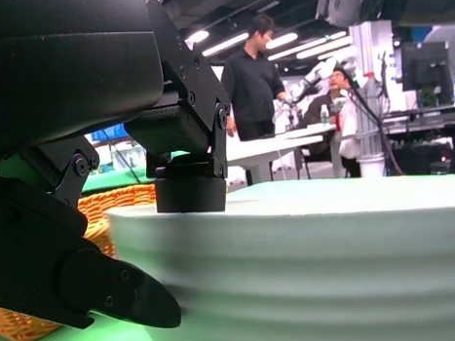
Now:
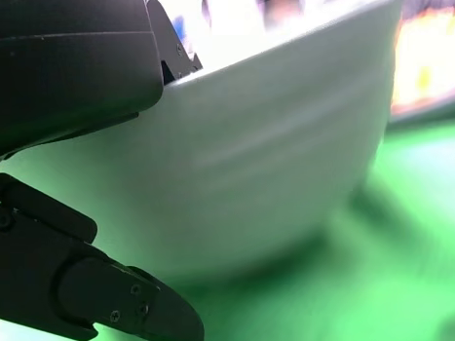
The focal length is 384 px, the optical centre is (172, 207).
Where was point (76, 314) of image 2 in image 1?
on the gripper
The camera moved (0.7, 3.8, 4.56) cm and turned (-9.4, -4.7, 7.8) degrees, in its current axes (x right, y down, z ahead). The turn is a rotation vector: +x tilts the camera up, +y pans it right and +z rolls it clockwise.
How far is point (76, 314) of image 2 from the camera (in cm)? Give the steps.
In image 1: it moves with the camera, so can't triangulate
Depth by eye ≈ 10.6 cm
